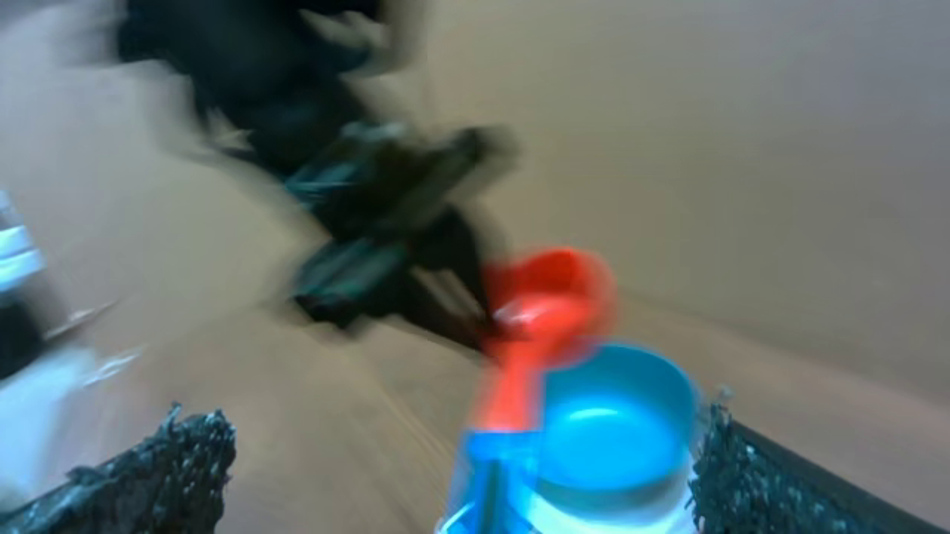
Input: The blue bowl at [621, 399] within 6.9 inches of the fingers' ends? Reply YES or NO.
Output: NO
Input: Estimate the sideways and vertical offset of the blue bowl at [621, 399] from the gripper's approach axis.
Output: 5.5 inches right and 9.2 inches down
